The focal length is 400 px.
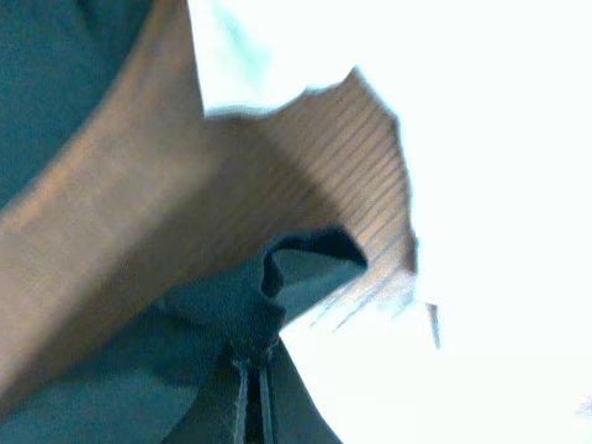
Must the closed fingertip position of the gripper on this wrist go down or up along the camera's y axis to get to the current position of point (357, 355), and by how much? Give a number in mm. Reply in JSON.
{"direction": "down", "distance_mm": 30}

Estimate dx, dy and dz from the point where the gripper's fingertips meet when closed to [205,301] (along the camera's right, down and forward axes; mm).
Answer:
(-34, 4, 98)

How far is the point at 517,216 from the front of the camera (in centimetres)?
18.0

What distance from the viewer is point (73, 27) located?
0.192 metres

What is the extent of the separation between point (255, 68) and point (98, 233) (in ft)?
0.381

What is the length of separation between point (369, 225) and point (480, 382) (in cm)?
8.9

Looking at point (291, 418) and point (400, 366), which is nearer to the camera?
point (291, 418)

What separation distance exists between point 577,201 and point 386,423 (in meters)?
0.130

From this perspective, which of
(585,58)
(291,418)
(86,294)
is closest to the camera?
(291,418)

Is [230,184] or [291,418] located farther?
[230,184]

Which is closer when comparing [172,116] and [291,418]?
[291,418]

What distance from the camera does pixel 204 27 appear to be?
161 mm

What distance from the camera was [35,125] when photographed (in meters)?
0.196

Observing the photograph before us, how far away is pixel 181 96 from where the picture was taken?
0.628ft

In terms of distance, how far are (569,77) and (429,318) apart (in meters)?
0.117

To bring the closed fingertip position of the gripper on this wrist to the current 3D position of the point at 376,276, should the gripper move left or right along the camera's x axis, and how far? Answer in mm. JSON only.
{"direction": "right", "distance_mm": 48}

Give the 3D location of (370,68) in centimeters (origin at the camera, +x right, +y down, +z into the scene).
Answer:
(3.2, -6.7, 17.9)

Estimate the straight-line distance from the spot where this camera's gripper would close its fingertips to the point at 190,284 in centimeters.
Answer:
11.1

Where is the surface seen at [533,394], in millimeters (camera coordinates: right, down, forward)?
(107, 78, 193)

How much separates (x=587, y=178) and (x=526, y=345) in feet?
0.249

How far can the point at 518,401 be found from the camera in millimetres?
193

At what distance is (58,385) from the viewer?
204mm

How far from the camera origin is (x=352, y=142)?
0.189 metres

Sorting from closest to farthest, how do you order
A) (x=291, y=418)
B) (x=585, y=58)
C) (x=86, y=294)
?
(x=291, y=418) → (x=585, y=58) → (x=86, y=294)

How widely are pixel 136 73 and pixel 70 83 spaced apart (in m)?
0.036

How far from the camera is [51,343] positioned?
0.204 metres

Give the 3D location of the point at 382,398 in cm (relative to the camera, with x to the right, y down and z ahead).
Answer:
(4.1, 8.5, 19.7)
